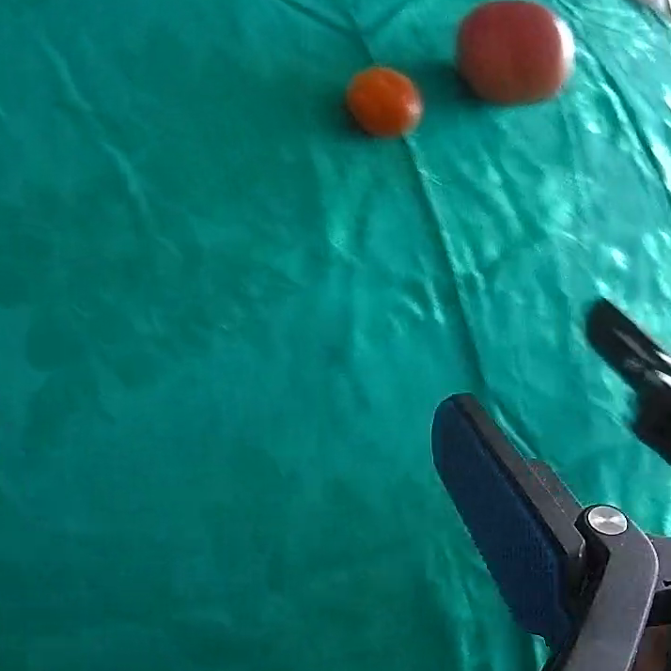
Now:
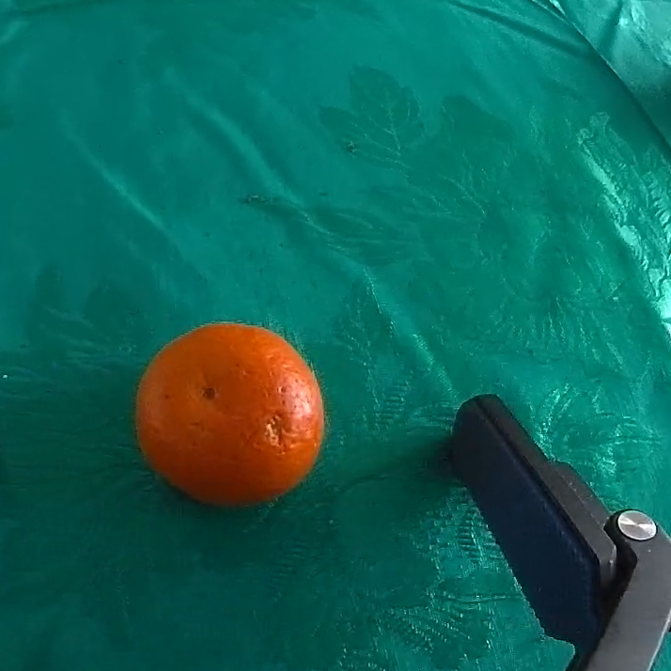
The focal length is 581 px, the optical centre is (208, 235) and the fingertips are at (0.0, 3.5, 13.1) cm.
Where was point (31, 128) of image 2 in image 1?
out of view
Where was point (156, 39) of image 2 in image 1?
out of view
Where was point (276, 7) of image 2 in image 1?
out of view
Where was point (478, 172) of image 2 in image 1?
[217, 105]
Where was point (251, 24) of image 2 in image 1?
out of view
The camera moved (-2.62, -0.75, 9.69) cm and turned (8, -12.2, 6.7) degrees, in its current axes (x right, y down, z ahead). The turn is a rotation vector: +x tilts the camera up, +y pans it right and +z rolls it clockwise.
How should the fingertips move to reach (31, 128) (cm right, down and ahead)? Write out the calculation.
In image 1: out of view, so can't triangulate
Depth: about 16.4 cm
Right of the camera: about -5.2 cm
Down from the camera: about -3.2 cm
Offset = (right, down, depth) - fingertips = (-5.2, -3.2, 16.4) - (0.0, 3.5, 13.1) = (-5.2, -6.7, 3.3) cm
Between the fingers? no
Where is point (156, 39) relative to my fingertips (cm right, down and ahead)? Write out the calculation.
In image 1: out of view, so can't triangulate
Depth: about 19.0 cm
Right of the camera: about -1.8 cm
Down from the camera: about -6.7 cm
Offset = (right, down, depth) - fingertips = (-1.8, -6.7, 19.0) - (0.0, 3.5, 13.1) = (-1.8, -10.2, 5.9) cm
Between the fingers? no
